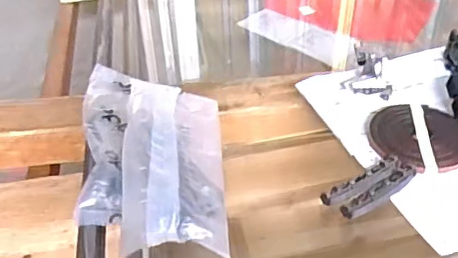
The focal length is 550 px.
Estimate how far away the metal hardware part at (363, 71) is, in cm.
48.3
